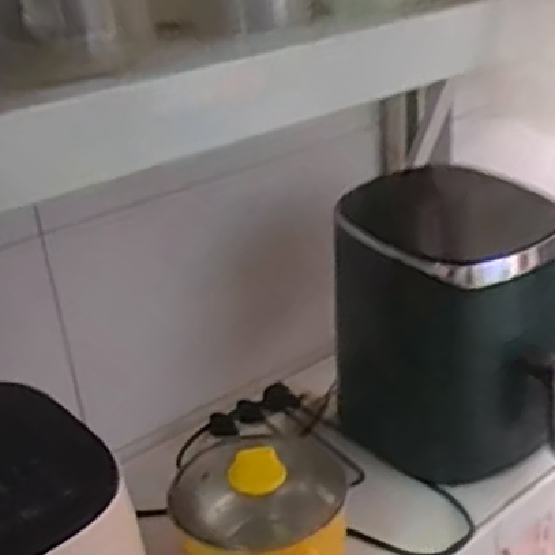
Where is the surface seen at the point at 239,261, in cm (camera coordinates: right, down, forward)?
(-5.0, -2.0, 112.0)

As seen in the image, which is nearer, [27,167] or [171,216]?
[27,167]

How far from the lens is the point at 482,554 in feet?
2.927

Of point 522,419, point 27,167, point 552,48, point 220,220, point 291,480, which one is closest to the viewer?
point 27,167

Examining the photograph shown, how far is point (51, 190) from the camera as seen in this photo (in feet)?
1.563

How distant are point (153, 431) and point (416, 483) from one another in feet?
1.114

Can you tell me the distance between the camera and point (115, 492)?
678mm

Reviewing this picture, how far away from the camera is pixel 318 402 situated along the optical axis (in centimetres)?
112.3

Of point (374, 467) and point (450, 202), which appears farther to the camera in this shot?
point (450, 202)

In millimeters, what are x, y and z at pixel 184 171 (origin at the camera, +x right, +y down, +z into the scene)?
(-107, -122, 1000)

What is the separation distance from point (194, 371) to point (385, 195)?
350 mm

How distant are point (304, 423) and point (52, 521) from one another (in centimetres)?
48.5

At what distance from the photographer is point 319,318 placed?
3.907 feet

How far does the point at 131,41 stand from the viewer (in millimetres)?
547

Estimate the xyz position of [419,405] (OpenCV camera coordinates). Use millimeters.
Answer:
(166, 150, 994)

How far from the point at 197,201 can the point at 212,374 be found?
26.5 cm

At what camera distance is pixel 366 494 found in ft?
3.066

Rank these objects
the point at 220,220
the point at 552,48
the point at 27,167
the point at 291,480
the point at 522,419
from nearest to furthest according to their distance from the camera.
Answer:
1. the point at 27,167
2. the point at 552,48
3. the point at 291,480
4. the point at 522,419
5. the point at 220,220

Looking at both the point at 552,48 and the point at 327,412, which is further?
the point at 327,412

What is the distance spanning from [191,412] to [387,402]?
10.46 inches

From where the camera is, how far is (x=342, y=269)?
3.361 ft

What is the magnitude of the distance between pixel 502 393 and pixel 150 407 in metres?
0.431

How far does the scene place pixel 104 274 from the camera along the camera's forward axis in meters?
1.034
